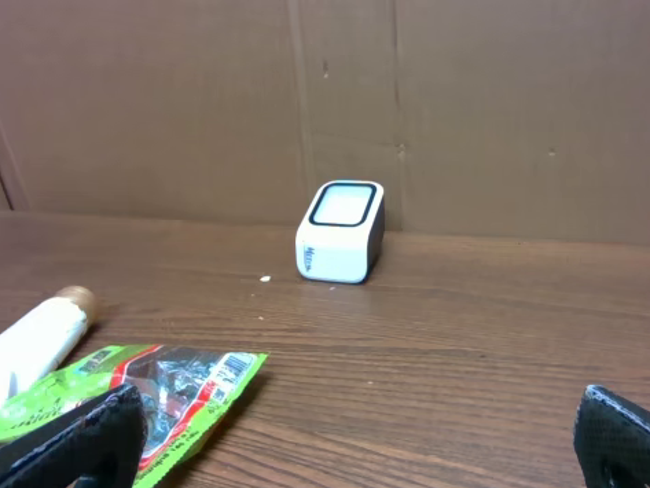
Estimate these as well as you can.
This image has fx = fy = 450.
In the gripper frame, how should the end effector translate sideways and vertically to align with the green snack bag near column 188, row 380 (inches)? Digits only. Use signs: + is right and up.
[-5.3, -6.8]
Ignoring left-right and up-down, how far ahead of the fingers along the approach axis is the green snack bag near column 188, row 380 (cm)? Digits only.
20.3
